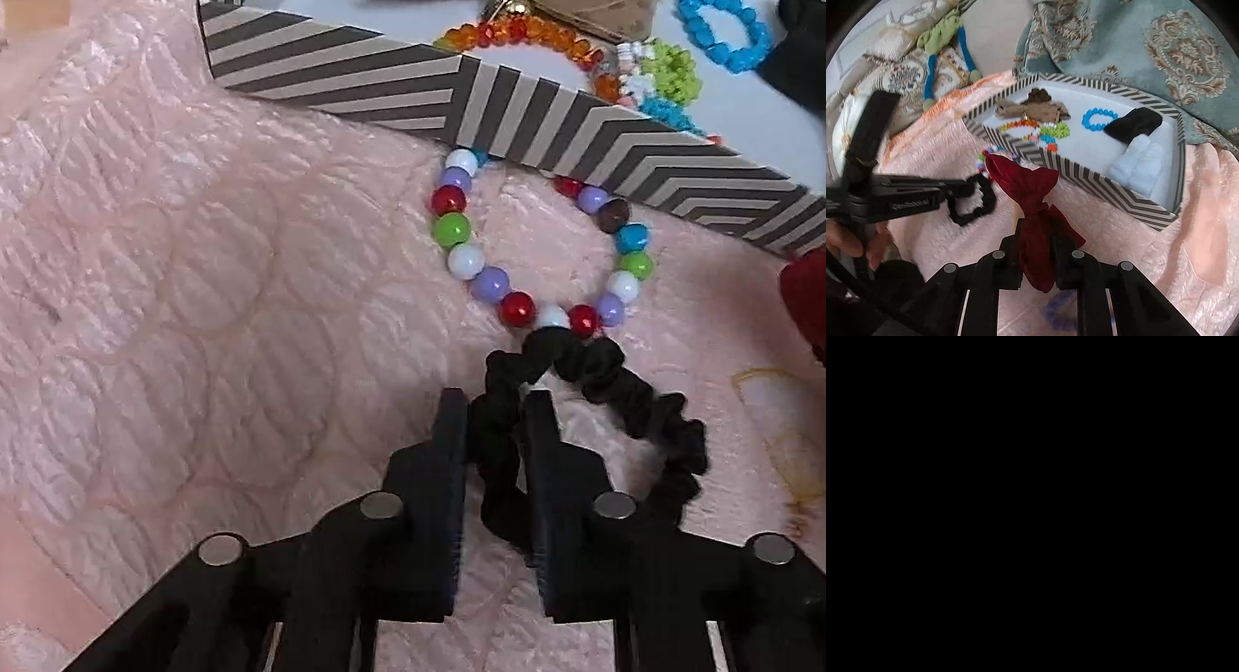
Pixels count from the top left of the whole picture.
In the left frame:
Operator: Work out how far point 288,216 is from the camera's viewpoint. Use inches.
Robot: Estimated at 5.5 in.
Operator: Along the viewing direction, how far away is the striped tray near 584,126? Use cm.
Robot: Close to 12.4 cm.
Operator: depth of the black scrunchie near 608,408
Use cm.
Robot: 13.0 cm from the camera.
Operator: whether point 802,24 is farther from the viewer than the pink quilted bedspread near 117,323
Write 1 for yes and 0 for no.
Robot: 1
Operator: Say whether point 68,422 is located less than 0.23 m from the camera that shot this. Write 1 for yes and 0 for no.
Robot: 1
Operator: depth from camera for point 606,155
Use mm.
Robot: It's about 132 mm away.
